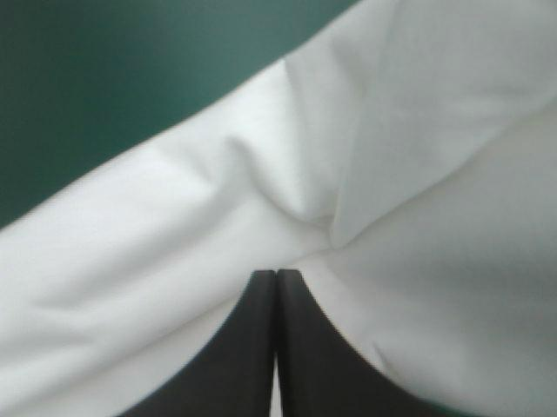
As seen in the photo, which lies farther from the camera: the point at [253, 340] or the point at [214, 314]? point at [214, 314]
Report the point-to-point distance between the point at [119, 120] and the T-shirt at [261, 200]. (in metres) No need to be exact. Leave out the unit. 0.07
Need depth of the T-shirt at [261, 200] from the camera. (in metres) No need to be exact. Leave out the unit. 0.19
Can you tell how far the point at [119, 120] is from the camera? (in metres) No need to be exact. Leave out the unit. 0.18
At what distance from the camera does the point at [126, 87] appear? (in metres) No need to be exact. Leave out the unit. 0.18
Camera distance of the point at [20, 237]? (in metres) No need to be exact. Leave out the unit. 0.18
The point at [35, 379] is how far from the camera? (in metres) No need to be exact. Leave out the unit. 0.18
